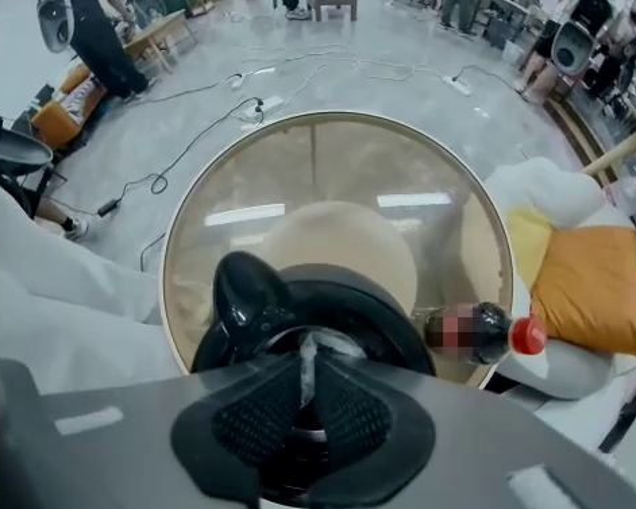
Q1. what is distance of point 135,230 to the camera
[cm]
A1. Roughly 82.5 cm

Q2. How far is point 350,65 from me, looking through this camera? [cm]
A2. Roughly 116.9 cm

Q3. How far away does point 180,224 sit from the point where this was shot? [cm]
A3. Roughly 32.9 cm

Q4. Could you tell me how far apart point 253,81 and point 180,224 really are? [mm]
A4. Roughly 1398 mm

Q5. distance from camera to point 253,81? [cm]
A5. Roughly 111.6 cm

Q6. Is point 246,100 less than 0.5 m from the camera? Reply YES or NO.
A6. NO

